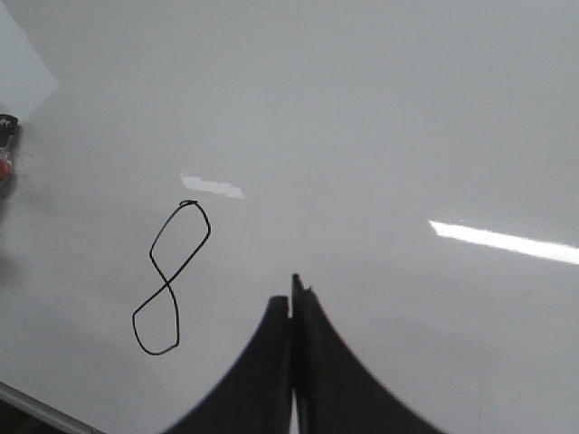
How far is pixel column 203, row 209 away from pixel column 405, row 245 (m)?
0.207 meters
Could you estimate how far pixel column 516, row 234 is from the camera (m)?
0.355 meters
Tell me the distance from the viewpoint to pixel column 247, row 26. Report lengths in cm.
46.4 centimeters
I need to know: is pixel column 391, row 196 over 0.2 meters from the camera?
Yes
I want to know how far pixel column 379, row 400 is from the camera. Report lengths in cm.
6.9 centimeters
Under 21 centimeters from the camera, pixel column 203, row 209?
No
